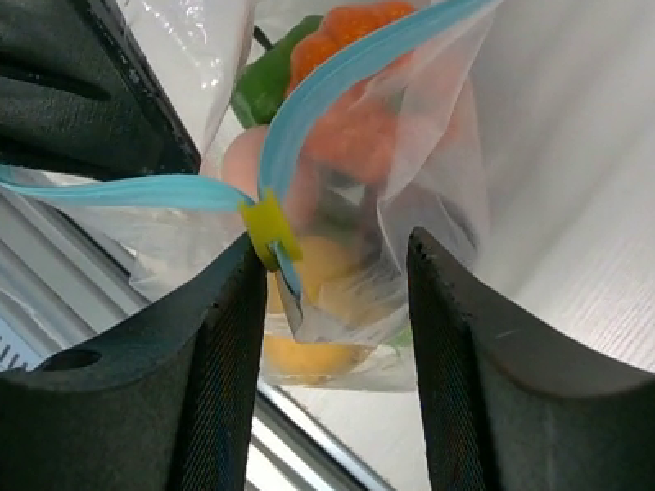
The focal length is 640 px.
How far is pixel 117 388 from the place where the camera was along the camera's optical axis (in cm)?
6.5

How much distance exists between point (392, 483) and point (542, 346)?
35.2 cm

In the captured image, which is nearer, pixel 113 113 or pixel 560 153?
pixel 113 113

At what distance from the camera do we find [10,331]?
514 mm

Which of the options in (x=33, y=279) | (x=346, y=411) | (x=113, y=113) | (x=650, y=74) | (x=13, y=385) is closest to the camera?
(x=13, y=385)

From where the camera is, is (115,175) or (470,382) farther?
(115,175)

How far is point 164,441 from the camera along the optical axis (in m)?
0.063

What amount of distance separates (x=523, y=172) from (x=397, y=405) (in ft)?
0.541

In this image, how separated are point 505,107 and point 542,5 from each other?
0.064 meters

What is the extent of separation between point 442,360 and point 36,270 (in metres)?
0.481

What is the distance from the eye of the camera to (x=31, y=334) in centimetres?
50.7

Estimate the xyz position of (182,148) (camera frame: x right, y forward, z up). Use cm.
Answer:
(-4.1, 17.8, 2.7)

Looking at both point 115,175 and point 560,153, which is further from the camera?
point 560,153

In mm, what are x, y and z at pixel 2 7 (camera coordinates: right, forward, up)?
(-78, 150, 57)

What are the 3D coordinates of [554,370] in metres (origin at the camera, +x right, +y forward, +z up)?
(0.029, 0.082, -0.016)

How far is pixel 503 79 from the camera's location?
38.2 centimetres

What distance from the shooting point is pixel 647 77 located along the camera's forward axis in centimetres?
35.6

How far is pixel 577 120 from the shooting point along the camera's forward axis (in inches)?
14.55

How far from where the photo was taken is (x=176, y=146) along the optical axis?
17.7cm

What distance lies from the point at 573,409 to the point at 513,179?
359 millimetres

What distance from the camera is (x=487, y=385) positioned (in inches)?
3.12

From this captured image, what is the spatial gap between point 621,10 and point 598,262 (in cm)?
14.7

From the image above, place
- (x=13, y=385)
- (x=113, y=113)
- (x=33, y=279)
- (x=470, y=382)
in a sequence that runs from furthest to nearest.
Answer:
1. (x=33, y=279)
2. (x=113, y=113)
3. (x=470, y=382)
4. (x=13, y=385)
